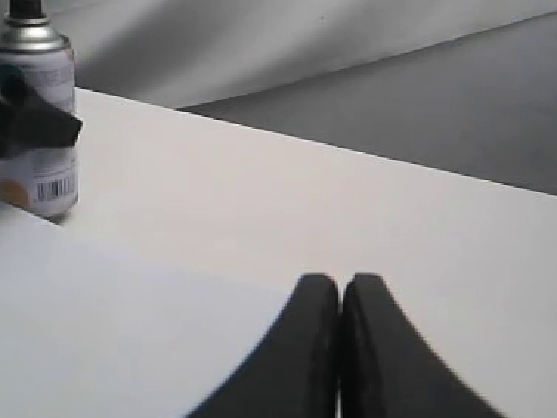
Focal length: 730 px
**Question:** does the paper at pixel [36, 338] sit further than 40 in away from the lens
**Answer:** No.

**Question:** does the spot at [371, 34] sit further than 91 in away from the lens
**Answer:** No.

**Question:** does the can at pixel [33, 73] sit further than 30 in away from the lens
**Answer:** No.

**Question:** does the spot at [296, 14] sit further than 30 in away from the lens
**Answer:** Yes.

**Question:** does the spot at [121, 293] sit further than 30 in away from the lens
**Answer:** No.

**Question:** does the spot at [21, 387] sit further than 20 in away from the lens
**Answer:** No.

